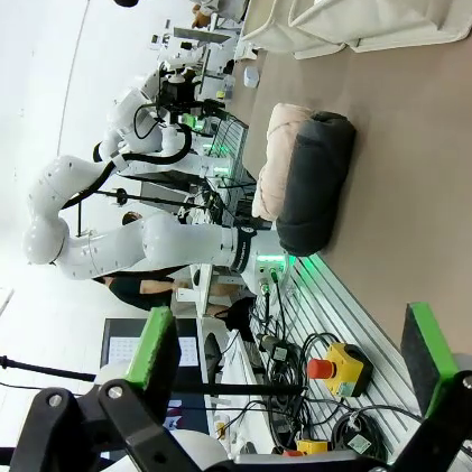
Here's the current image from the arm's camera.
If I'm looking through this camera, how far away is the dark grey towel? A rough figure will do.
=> 53 cm
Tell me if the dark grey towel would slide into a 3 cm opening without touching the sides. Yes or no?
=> no
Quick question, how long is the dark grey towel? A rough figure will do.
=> 20 cm
